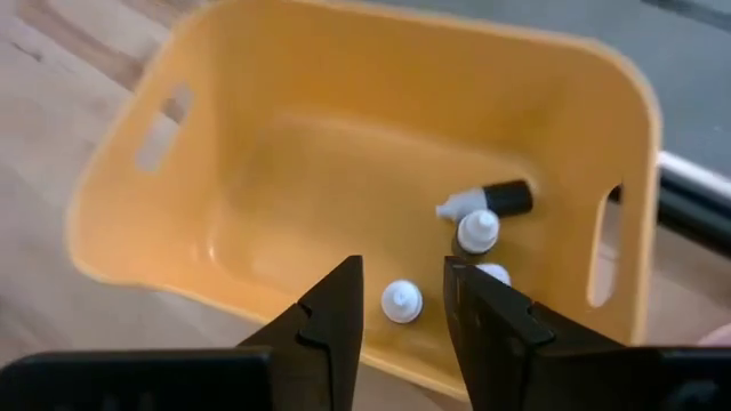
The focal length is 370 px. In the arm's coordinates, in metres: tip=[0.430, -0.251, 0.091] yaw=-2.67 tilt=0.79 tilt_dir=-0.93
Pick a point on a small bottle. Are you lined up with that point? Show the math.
Small bottle: at (478, 227)
Spot straight below the gripper: (419, 306)
Gap right in the picture ≈ 0.028 m
Gap up in the picture ≈ 0.031 m
Picture right, in the arm's axes = (cos(yaw), sin(yaw)) = (cos(-2.67), sin(-2.67)) = (-0.891, -0.454)
Picture up, in the arm's axes = (-sin(yaw), cos(yaw)) = (0.454, -0.891)
Move = gap right · picture right + gap up · picture up = 0.028 · (-0.891, -0.454) + 0.031 · (0.454, -0.891) = (-0.011, -0.040) m
Goal = tip + move = (0.430, -0.251) + (-0.011, -0.040) = (0.419, -0.291) m
Length of the move = √((-0.011)² + (-0.040)²) = 0.041 m
Lined up (within 0.02 m)? 0.041 ≥ 0.02, so no
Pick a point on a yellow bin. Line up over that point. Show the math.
Yellow bin: at (371, 107)
Spot straight below the gripper: (419, 306)
Gap right in the picture ≈ -0.022 m
Gap up in the picture ≈ 0.112 m
Picture right, in the arm's axes = (cos(yaw), sin(yaw)) = (cos(-2.67), sin(-2.67)) = (-0.891, -0.454)
Picture up, in the arm's axes = (-sin(yaw), cos(yaw)) = (0.454, -0.891)
Move = gap right · picture right + gap up · picture up = -0.022 · (-0.891, -0.454) + 0.112 · (0.454, -0.891) = (0.070, -0.090) m
Goal = tip + move = (0.430, -0.251) + (0.070, -0.090) = (0.500, -0.341) m
Length of the move = √(0.070² + (-0.090)²) = 0.114 m
Lined up to begin with (within 0.02 m)? 0.114 ≥ 0.02, so no
